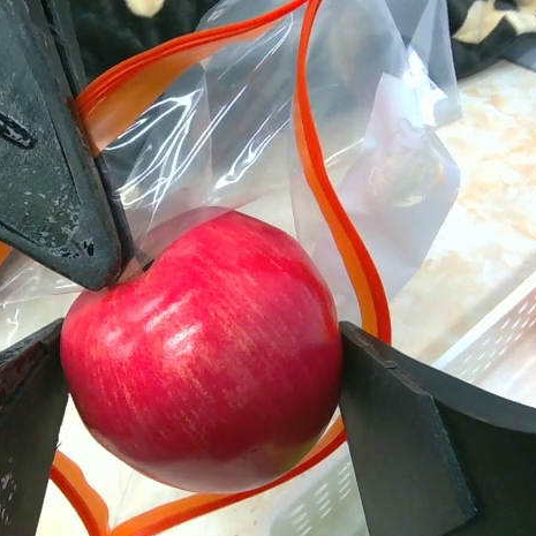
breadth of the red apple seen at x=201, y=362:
7.0 centimeters.
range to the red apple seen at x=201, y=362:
9.8 centimeters.
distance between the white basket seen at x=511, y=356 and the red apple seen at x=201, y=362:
28.0 centimeters.
